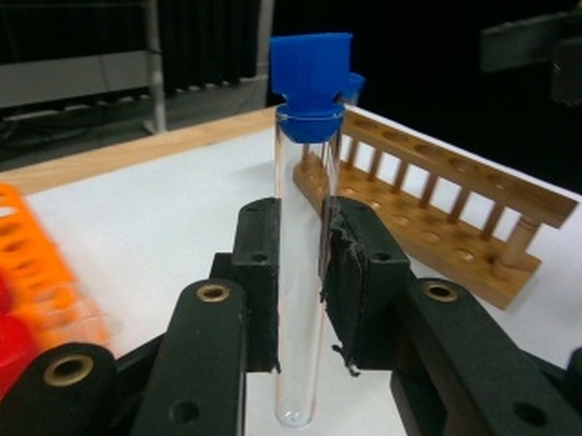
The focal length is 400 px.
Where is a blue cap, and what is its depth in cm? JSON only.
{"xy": [310, 57], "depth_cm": 6.4}
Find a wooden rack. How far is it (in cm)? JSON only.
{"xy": [486, 262], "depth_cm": 31.7}
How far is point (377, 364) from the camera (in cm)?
8.3
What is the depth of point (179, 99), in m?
2.323
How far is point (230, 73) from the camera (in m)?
2.519
